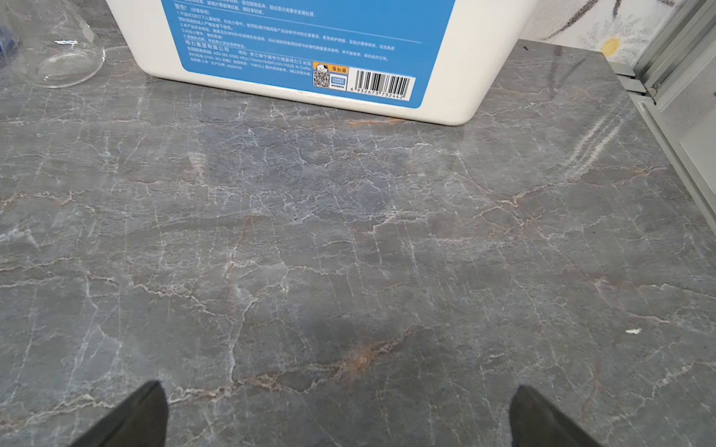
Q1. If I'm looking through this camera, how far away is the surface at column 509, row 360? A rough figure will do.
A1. 7 in

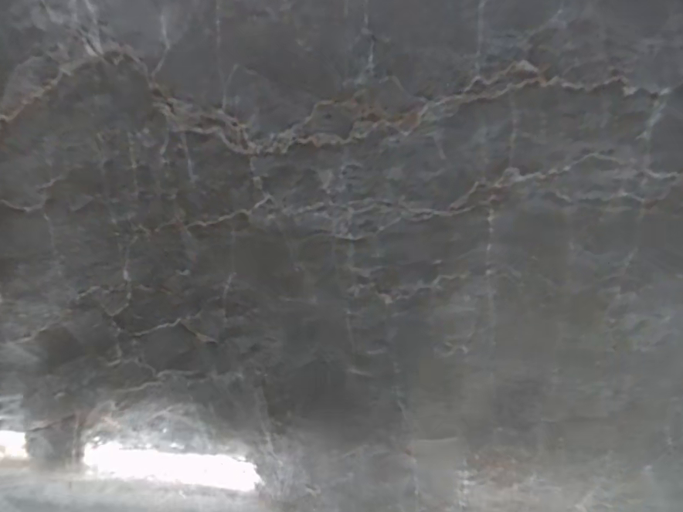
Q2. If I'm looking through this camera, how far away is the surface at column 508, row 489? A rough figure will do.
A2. 5 in

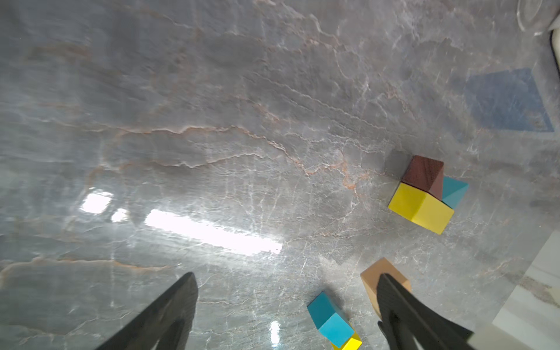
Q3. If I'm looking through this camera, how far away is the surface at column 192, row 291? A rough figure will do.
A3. 4 in

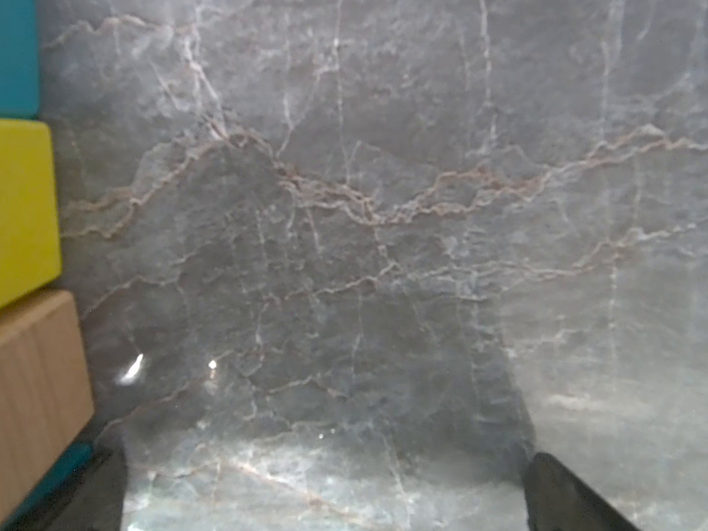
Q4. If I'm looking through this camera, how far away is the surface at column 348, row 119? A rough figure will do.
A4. 3 in

